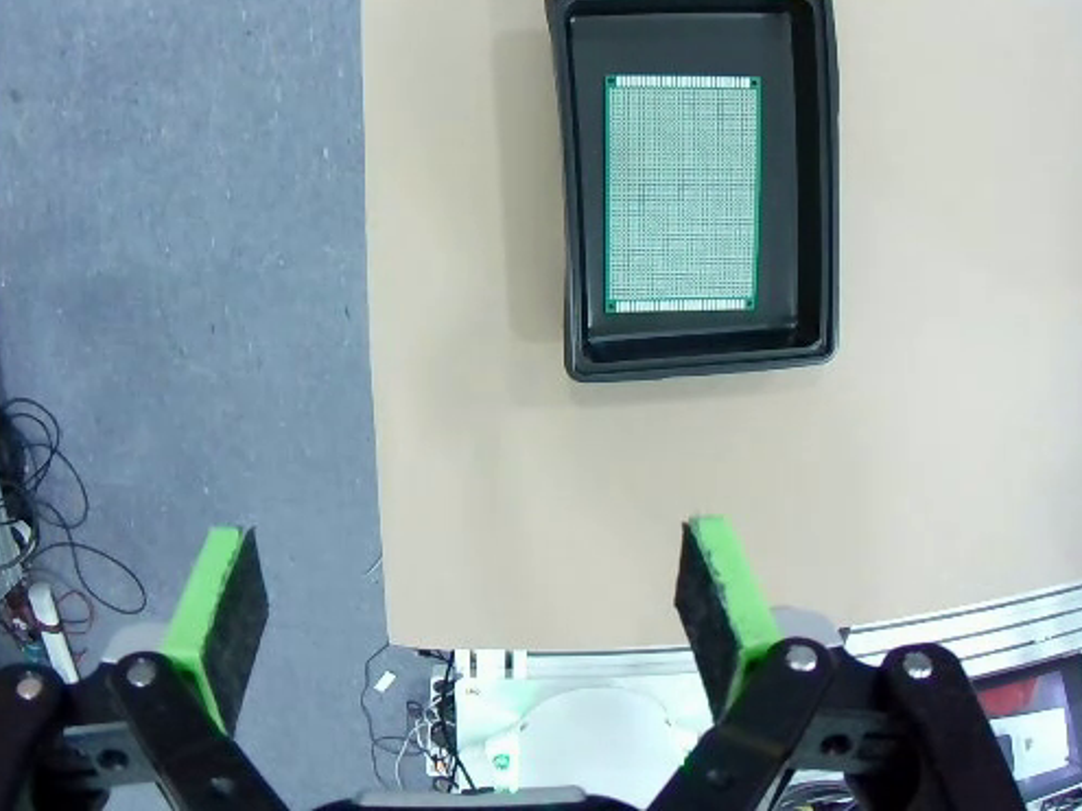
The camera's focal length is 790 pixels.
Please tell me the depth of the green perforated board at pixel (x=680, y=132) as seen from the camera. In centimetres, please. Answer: 37.7 centimetres
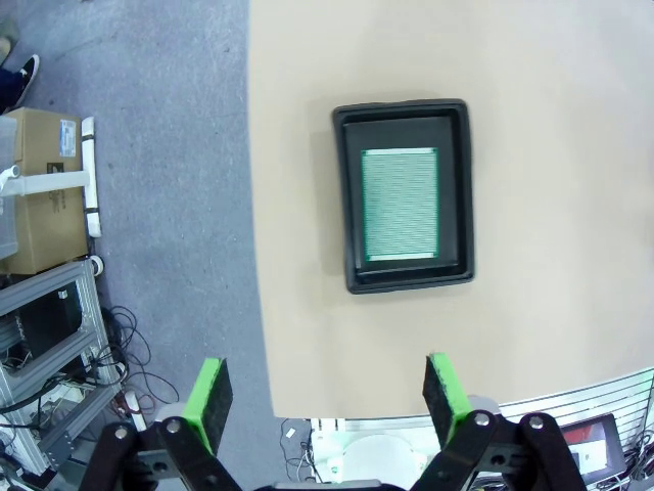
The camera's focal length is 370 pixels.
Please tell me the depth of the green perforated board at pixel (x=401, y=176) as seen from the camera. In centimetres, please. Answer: 37.9 centimetres
